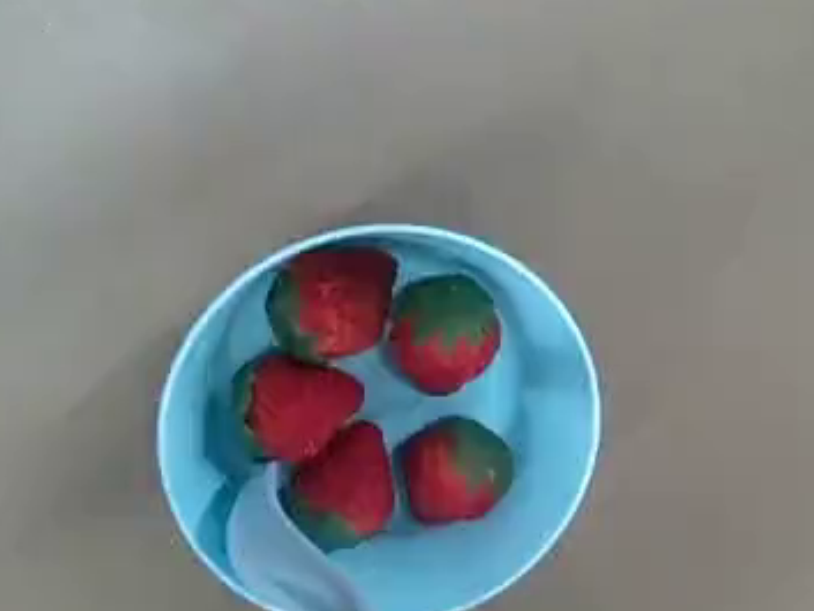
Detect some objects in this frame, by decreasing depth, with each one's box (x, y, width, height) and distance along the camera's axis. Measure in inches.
- red strawberry: [399, 415, 115, 111], 10.5 in
- red strawberry: [281, 422, 113, 129], 10.3 in
- red strawberry: [233, 353, 131, 108], 9.9 in
- red strawberry: [390, 274, 110, 120], 9.6 in
- red strawberry: [265, 247, 132, 113], 9.4 in

